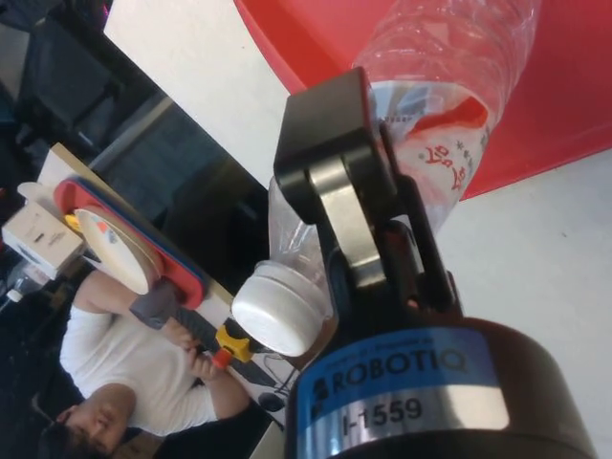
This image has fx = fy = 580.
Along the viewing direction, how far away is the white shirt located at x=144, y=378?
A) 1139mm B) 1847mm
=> B
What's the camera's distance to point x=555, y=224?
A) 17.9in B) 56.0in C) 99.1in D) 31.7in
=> A
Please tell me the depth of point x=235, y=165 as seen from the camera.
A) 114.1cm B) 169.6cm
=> B
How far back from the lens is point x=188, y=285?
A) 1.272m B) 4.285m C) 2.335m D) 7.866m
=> A
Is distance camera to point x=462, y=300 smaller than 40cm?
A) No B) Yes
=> A
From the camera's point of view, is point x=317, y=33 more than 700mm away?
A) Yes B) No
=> B
